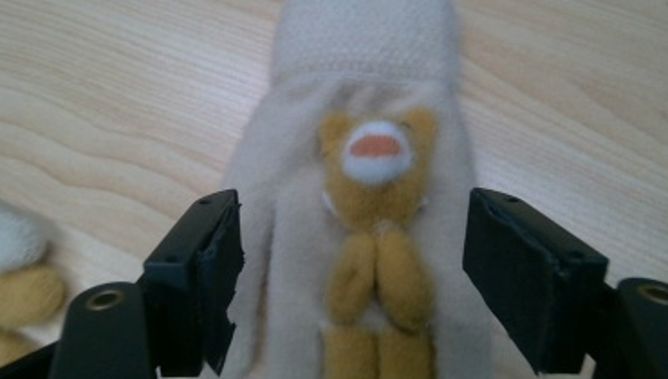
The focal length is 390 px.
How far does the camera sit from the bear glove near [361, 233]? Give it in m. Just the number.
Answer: 0.127
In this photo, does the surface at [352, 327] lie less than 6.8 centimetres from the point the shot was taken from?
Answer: no
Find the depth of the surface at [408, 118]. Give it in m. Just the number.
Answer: 0.142
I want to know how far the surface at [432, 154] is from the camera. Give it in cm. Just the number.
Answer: 14.3
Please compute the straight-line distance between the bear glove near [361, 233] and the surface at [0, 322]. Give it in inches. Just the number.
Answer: 5.1
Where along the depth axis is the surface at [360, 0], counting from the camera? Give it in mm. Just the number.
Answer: 159
